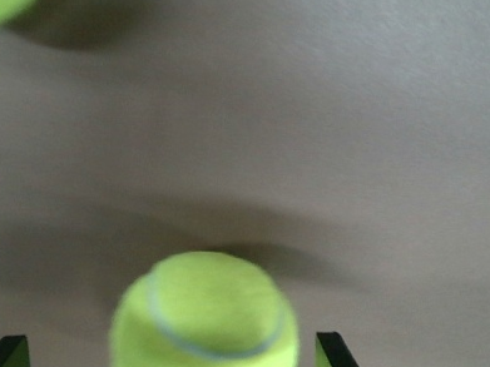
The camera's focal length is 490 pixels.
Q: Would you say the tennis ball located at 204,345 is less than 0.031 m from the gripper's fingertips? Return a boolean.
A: True
